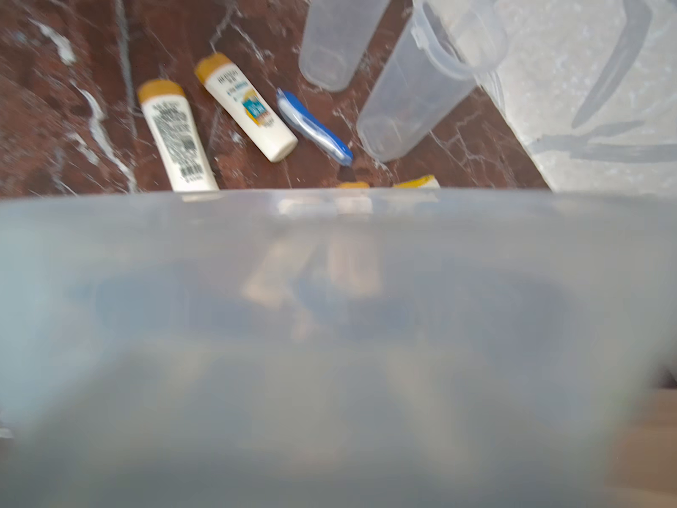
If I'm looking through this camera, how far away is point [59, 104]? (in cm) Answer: 24.7 centimetres
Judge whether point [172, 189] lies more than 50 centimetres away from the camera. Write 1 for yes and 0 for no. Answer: 0
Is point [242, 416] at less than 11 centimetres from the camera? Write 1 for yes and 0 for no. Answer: 0
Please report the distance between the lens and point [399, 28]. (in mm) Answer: 416 millimetres
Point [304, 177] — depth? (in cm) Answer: 31.7 centimetres
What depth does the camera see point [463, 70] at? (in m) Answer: 0.229 metres
